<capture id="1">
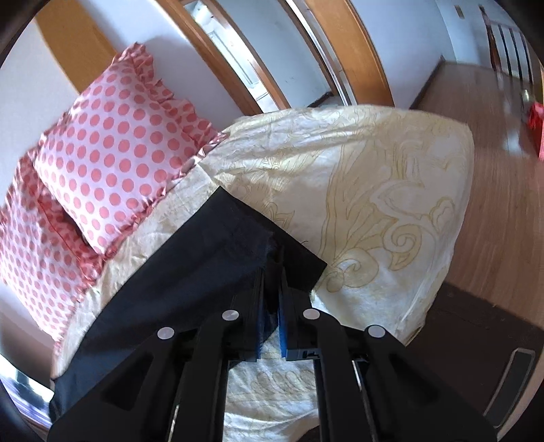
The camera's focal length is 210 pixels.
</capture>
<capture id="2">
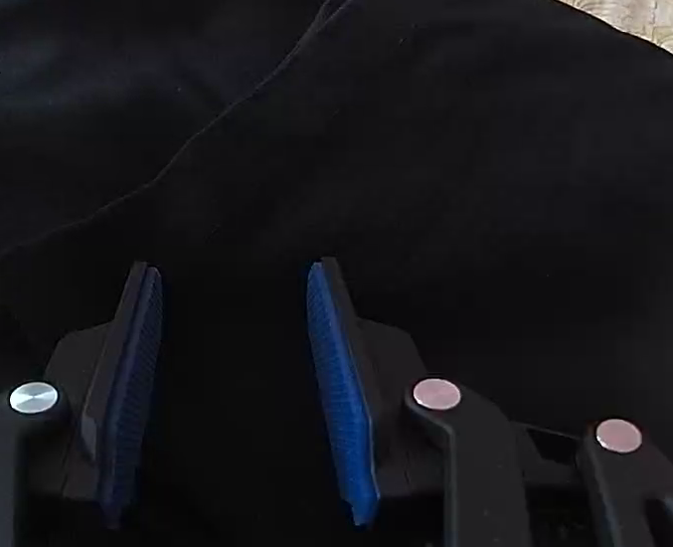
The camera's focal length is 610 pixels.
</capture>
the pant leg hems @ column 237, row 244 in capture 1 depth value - 17.3 cm
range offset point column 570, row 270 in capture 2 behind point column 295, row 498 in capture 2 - 2.4 cm
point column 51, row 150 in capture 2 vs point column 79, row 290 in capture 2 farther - point column 51, row 150 in capture 2
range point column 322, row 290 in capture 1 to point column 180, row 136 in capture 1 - 44.5 cm
